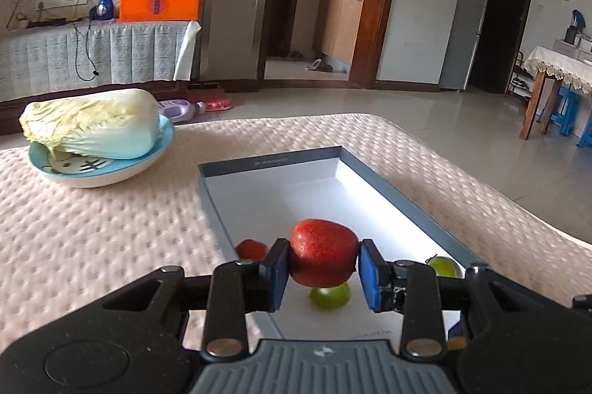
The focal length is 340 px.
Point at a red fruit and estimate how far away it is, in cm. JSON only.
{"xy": [324, 248], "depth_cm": 13.7}
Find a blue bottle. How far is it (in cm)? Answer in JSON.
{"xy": [103, 10], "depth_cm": 136.7}
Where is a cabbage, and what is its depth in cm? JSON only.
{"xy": [108, 124], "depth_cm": 32.2}
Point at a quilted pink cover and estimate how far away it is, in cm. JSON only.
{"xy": [45, 248], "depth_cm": 22.2}
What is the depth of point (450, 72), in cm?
317.2
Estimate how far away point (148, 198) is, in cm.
32.1
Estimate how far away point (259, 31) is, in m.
2.02
